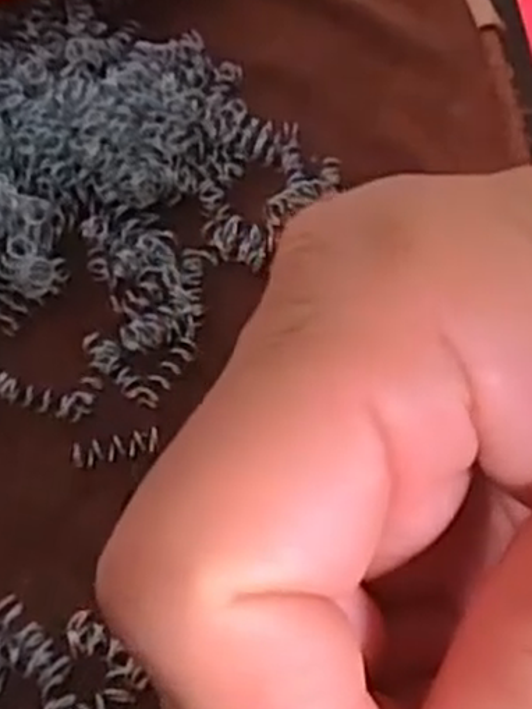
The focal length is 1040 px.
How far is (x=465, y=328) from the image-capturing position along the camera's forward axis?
0.359 ft

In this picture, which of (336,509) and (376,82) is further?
(376,82)

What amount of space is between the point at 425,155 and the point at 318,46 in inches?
2.24

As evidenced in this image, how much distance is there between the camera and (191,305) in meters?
0.25

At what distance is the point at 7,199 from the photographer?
0.876ft

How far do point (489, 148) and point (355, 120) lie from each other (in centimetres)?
4.0

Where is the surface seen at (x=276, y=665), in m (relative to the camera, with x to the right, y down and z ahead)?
(0.001, 0.029, 0.101)

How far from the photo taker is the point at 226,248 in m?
0.26

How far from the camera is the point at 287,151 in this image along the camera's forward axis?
0.28 metres

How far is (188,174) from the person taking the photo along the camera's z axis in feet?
0.90

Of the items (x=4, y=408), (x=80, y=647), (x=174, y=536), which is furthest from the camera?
(x=4, y=408)

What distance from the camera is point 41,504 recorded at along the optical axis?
0.23 meters

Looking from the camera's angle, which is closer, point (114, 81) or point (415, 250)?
point (415, 250)

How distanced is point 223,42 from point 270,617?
24.8 centimetres

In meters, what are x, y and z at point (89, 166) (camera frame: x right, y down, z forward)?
(-0.045, -0.049, 0.270)

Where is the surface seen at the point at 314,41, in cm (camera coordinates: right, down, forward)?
(1.5, -9.7, 31.6)

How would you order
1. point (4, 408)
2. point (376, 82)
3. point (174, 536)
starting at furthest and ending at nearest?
1. point (376, 82)
2. point (4, 408)
3. point (174, 536)

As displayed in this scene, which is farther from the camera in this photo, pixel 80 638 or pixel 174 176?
pixel 174 176

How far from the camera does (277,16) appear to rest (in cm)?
32.5

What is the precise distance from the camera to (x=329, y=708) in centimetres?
10.3

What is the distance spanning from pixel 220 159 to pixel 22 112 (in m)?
0.06

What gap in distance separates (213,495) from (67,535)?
0.12 m

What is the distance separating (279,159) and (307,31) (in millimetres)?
62
